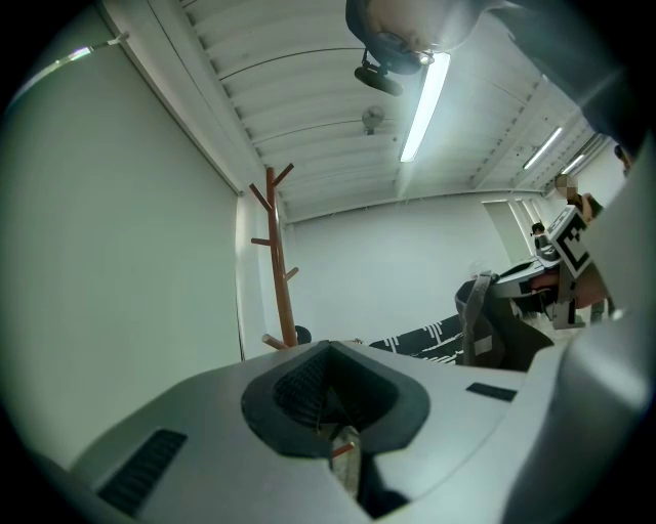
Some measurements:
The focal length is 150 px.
<question>Can you see whether the coat stand at x=275, y=255 or the spot at pixel x=251, y=304 is farther from the camera?</question>
<answer>The spot at pixel x=251, y=304.</answer>
<question>What depth does the camera see the spot at pixel x=410, y=319 at? A rough figure will do. Write numbers in words.</question>
<answer>Two hundred nineteen centimetres.</answer>
<question>How far is the spot at pixel x=295, y=142 from where the picture was taken? A rough figure will do. Write numbers in words.</question>
<answer>One hundred fifty-eight centimetres.</answer>
<question>How far into the scene is the spot at pixel x=391, y=300, counting from the camera? A rough figure will do. Write numbers in words.</question>
<answer>Two hundred thirty-one centimetres.</answer>
<question>Give me the depth of the spot at pixel x=465, y=276. A rough figure will do. Write numbers in words.</question>
<answer>Two hundred twenty-six centimetres.</answer>
<question>Judging from the image, how far is the spot at pixel x=465, y=276 from the coat stand at x=275, y=255? A rough figure will do. Write numbers in words.</question>
<answer>Three hundred twenty-four centimetres.</answer>
<question>Estimate how far from the lens the spot at pixel x=342, y=269 is. A rough figure will do. Write numbers in words.</question>
<answer>Two hundred fifty-two centimetres.</answer>
<question>Range to the spot at pixel x=361, y=334? A rough figure will do. Write numbers in words.</question>
<answer>Two hundred twenty-one centimetres.</answer>
